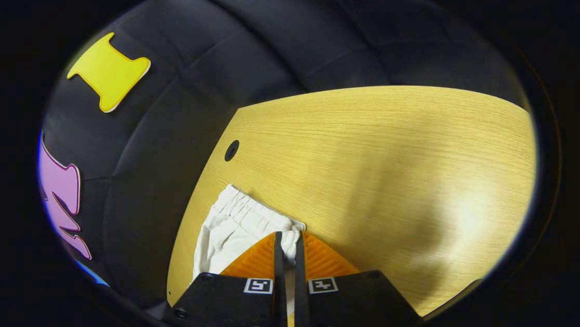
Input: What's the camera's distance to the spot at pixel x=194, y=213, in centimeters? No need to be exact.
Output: That's 33 centimeters.
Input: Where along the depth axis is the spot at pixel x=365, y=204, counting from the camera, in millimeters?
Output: 124 millimeters from the camera.
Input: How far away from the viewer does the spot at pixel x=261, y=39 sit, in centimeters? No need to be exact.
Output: It's about 35 centimeters away.
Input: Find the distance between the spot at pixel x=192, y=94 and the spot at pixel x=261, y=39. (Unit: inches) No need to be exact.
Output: About 10 inches.
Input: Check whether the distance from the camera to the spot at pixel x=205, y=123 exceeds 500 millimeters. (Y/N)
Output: N.
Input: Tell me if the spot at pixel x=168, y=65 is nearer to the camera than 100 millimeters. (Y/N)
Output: N.
